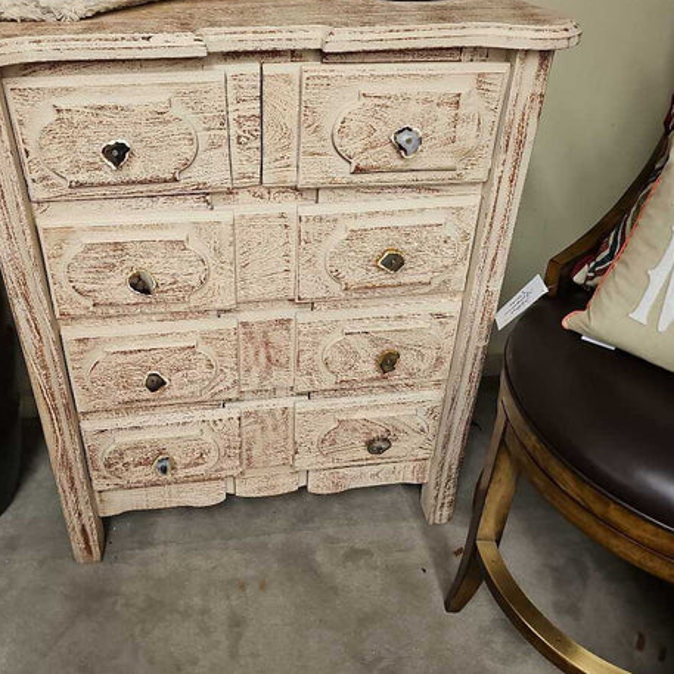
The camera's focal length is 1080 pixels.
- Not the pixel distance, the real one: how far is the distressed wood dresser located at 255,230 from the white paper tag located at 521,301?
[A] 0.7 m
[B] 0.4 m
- [B]
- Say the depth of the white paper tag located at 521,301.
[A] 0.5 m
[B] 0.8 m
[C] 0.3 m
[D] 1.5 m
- [D]
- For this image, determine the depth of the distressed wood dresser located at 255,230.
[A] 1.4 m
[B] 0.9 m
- [A]
